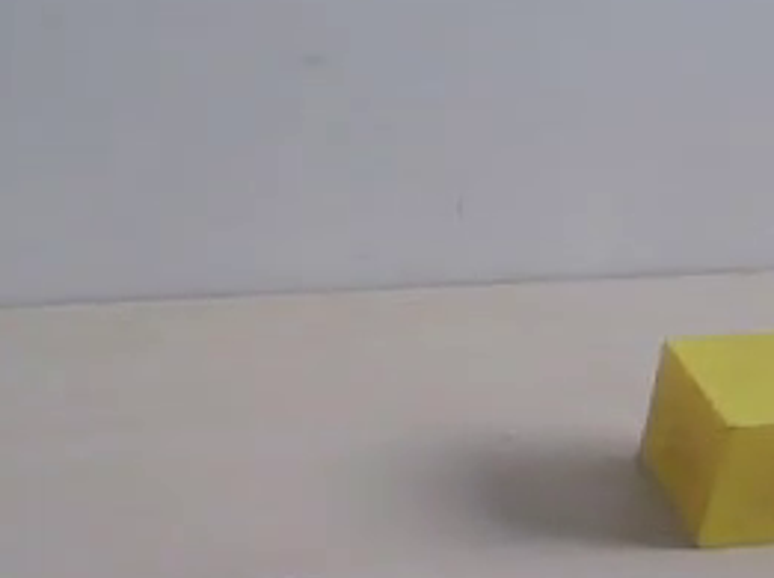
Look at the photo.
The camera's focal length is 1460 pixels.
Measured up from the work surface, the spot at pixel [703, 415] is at 2.0 inches.
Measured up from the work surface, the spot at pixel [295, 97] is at 4.1 inches.
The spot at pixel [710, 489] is 1.2 inches above the work surface.
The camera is 15.2 inches above the work surface.
